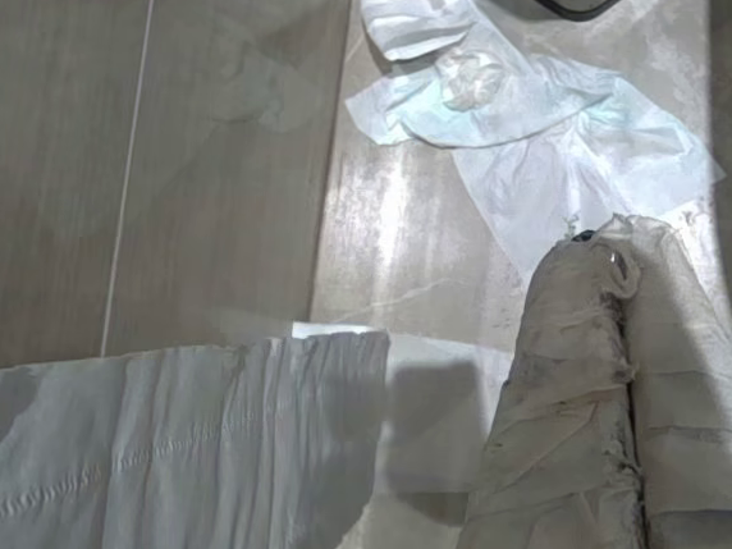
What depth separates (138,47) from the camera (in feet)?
1.227

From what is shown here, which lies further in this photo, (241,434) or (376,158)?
(376,158)

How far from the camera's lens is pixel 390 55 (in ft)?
1.971

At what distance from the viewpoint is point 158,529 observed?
0.730 feet

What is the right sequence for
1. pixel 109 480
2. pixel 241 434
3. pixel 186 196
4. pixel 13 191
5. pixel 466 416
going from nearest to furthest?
1. pixel 109 480
2. pixel 241 434
3. pixel 13 191
4. pixel 186 196
5. pixel 466 416

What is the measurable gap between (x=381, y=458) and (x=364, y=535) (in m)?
0.062

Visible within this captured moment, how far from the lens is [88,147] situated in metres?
0.352

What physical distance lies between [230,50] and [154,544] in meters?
0.302

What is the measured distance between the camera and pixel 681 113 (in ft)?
2.030

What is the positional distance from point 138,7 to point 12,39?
7.8 cm

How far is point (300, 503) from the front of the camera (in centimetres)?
35.2

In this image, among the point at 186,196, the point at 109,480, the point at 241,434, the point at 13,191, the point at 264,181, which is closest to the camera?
the point at 109,480

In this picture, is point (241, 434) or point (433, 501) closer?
point (241, 434)

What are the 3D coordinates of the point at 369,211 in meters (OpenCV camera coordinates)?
(0.007, -0.049, 0.645)

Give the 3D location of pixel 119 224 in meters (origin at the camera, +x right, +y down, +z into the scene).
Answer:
(-0.100, -0.021, 0.381)

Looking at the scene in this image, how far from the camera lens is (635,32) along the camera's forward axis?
62.7 cm

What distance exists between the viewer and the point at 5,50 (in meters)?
0.300

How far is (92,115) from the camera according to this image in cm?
35.0

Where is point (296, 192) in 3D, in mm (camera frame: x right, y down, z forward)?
(-43, -57, 590)

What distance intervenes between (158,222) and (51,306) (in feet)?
0.261

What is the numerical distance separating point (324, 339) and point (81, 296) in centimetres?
9.7

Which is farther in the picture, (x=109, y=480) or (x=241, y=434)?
(x=241, y=434)

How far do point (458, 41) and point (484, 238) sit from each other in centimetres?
14.5
